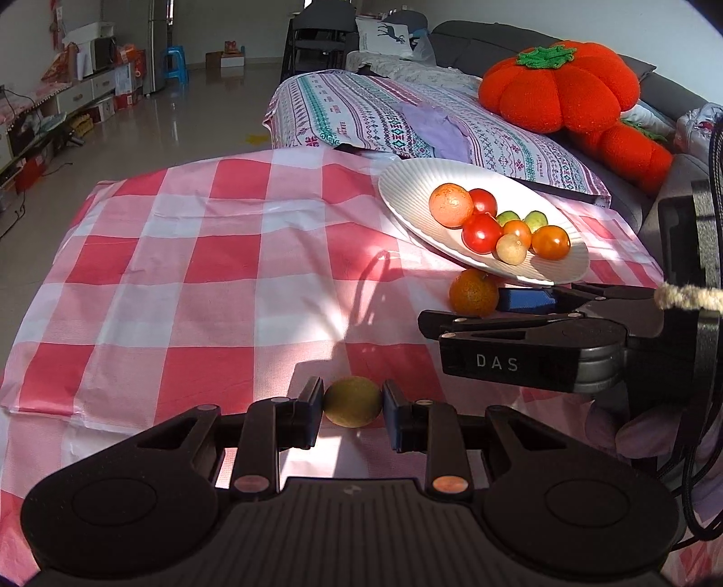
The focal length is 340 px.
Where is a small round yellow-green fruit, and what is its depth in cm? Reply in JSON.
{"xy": [353, 402], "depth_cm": 14.2}
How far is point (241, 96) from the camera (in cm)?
217.6
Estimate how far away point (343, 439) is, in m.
0.161
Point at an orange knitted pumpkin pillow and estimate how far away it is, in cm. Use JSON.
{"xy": [561, 86], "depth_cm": 41.9}
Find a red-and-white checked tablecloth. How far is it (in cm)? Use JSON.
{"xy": [204, 253], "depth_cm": 24.3}
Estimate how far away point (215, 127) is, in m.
1.628
